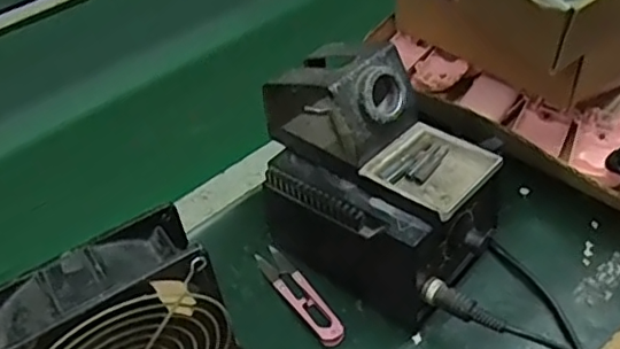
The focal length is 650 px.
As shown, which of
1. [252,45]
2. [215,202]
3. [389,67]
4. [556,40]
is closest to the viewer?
[389,67]

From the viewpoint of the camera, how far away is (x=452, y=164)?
0.447 m

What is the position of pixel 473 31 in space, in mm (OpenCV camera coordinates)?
(151, -132, 597)

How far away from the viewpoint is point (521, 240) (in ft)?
1.700

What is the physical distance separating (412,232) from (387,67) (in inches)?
4.44

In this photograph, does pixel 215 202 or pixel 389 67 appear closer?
pixel 389 67

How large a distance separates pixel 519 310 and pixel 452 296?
71mm

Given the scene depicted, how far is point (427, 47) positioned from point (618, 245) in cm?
27.7

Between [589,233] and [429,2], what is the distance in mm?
261

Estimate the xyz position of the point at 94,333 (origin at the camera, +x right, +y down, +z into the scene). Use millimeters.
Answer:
(-99, 73, 298)

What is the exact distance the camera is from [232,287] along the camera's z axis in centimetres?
49.9

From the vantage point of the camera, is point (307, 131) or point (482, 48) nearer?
point (307, 131)

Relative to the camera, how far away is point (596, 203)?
0.539m

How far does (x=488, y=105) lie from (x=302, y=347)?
32.2 cm

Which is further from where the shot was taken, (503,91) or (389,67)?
(503,91)

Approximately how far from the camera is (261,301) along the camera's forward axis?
0.490 metres

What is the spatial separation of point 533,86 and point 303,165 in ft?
0.804

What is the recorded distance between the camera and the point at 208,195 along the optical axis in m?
0.568

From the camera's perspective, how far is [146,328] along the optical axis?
12.45 inches

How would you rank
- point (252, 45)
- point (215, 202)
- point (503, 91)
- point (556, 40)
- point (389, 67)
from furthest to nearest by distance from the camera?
point (252, 45) → point (503, 91) → point (215, 202) → point (556, 40) → point (389, 67)

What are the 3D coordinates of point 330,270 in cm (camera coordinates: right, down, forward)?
(1.6, 7.6, 51.3)

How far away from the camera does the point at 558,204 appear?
548 mm

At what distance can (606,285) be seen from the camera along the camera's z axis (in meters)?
0.486
